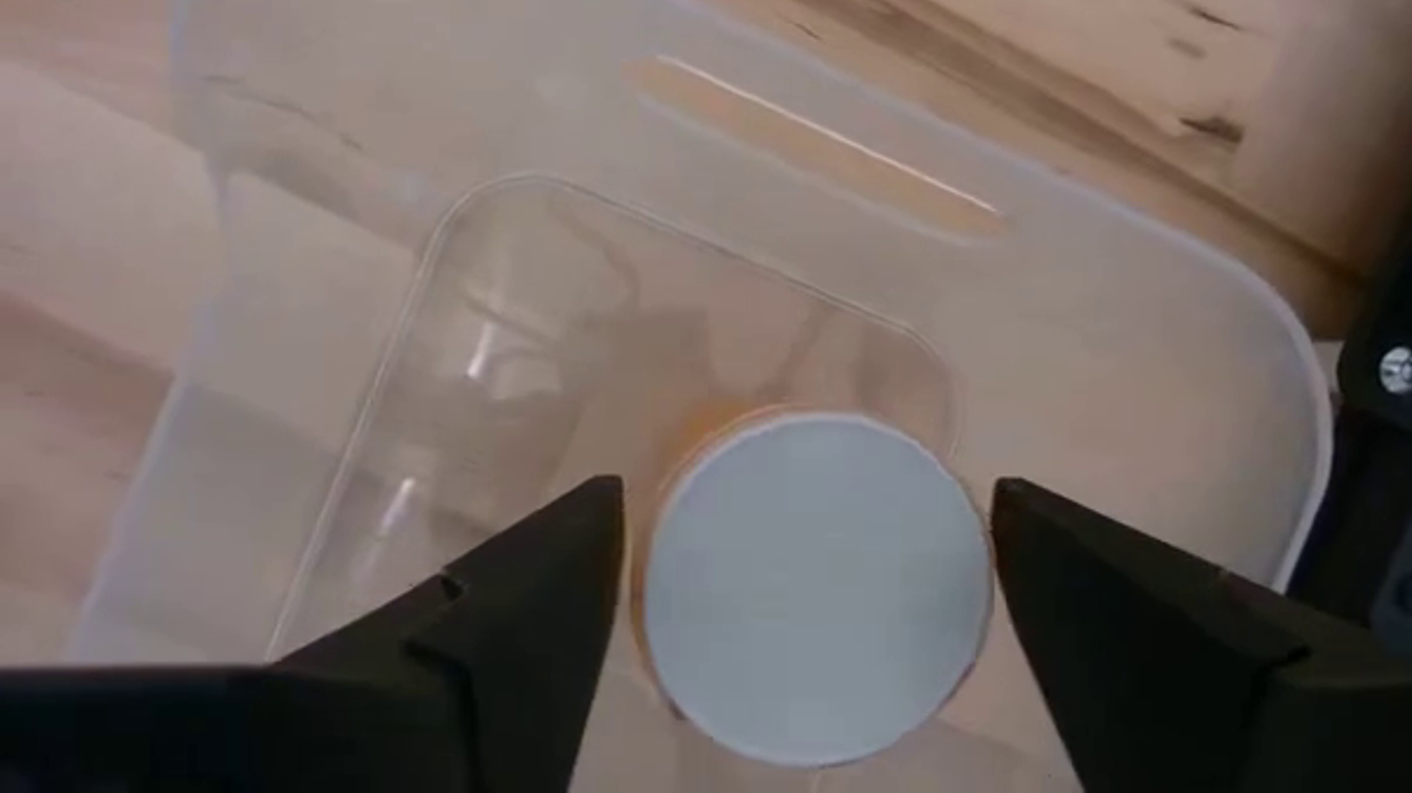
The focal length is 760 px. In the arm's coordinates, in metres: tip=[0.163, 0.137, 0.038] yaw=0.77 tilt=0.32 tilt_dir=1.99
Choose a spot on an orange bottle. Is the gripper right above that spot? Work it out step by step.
Orange bottle: at (817, 587)
Going straight down, the gripper lands at: (814, 504)
Gap right in the image: about -0.003 m
Gap up in the image: about -0.007 m
Image right, in the arm's axes = (cos(yaw), sin(yaw)) = (cos(0.77), sin(0.77)) = (0.718, 0.696)
Image up, in the arm's axes = (-sin(yaw), cos(yaw)) = (-0.696, 0.718)
Move = gap right * image right + gap up * image up = -0.003 * (0.718, 0.696) + (-0.007) * (-0.696, 0.718) = (0.003, -0.007) m
Goal = tip + move = (0.163, 0.137) + (0.003, -0.007) = (0.166, 0.130) m
Distance to move = sqrt(0.003^2 + (-0.007)^2) = 0.008 m
Lined up (within 0.02 m)? 0.008 < 0.02, so yes
